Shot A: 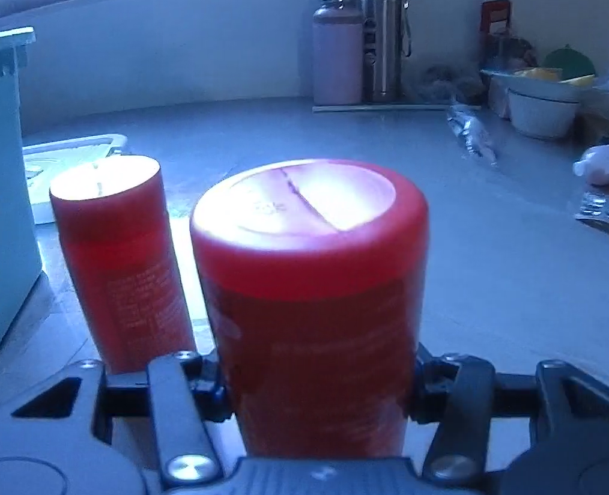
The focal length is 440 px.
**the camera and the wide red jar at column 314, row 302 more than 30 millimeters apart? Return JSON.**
{"result": true}

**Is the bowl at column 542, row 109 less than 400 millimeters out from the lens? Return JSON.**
{"result": false}

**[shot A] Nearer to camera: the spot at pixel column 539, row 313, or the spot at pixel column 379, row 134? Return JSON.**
{"result": "spot at pixel column 539, row 313"}

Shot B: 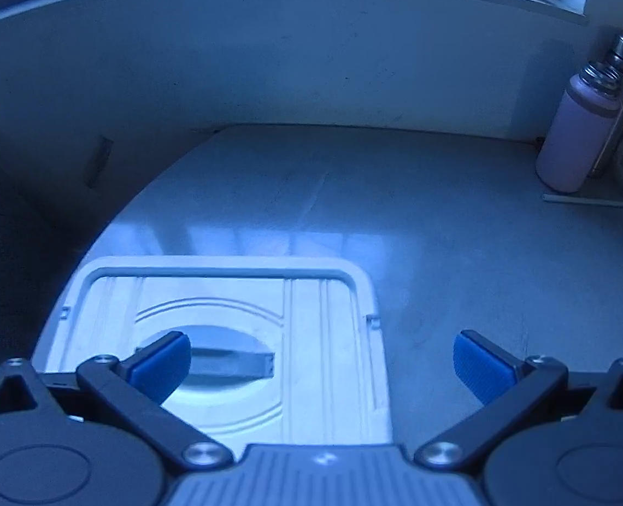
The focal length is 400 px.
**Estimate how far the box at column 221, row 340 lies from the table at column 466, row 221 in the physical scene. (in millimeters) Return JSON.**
{"result_mm": 324}

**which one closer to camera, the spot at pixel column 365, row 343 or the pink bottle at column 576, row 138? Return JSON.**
{"result": "spot at pixel column 365, row 343"}

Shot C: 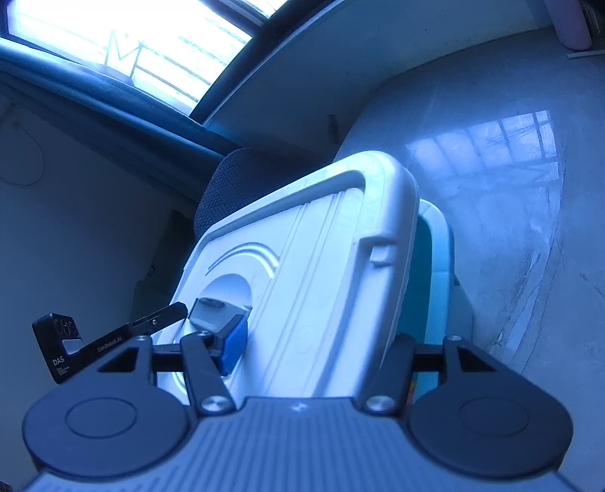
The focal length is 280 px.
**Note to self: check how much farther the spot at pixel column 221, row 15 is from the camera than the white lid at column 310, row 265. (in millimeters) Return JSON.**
{"result_mm": 474}

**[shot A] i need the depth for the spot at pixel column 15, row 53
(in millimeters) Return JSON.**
{"result_mm": 211}

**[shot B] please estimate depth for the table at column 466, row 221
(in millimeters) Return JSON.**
{"result_mm": 485}

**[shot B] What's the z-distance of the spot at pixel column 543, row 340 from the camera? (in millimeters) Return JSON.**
{"result_mm": 376}

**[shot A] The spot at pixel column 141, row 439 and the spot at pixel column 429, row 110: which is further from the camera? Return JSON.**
{"result": "spot at pixel column 429, row 110"}

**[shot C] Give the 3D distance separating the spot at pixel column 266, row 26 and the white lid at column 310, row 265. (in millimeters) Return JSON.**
{"result_mm": 866}

